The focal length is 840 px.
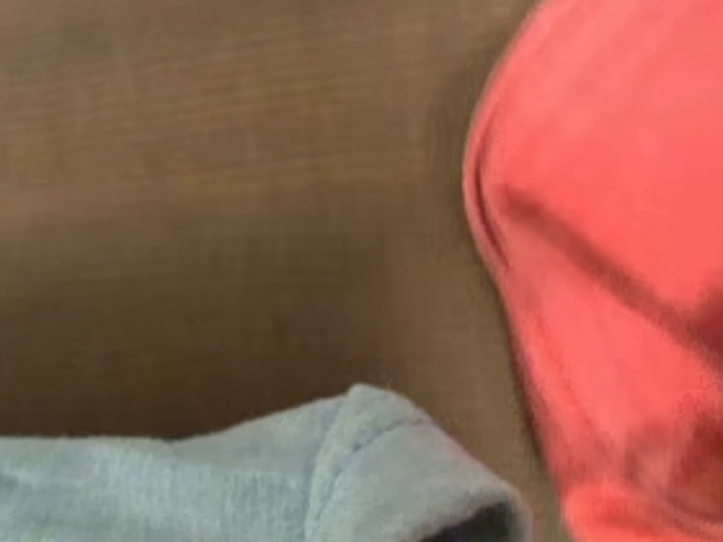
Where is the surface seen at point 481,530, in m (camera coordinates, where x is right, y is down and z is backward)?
(0.015, 0.032, -0.101)

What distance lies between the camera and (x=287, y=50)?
0.576ft

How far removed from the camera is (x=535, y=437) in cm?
15.8

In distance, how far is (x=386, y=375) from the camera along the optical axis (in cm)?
16.5

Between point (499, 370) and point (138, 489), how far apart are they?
7.4cm

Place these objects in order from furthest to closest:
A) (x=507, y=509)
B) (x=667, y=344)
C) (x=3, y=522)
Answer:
(x=3, y=522) > (x=667, y=344) > (x=507, y=509)

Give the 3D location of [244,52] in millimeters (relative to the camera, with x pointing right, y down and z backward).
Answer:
(-25, -46, -178)

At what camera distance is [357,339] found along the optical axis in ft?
0.549

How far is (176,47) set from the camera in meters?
0.181

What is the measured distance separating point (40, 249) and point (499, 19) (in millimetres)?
109

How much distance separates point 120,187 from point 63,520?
7.1 centimetres

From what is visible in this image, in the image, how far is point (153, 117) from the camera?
18.1 centimetres

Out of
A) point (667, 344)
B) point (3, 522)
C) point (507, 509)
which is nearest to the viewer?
point (507, 509)

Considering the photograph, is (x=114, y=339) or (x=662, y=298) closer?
(x=662, y=298)

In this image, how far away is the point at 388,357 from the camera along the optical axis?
0.166 meters

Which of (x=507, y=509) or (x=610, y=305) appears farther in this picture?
(x=610, y=305)

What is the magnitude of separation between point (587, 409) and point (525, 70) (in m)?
0.063

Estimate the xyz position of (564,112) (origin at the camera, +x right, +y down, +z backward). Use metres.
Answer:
(0.037, -0.029, -0.155)

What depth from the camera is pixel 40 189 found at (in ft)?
0.610

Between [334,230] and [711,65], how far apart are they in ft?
0.245

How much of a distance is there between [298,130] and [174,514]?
0.081 m

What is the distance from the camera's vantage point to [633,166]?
0.491 ft

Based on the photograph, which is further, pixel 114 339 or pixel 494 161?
pixel 114 339
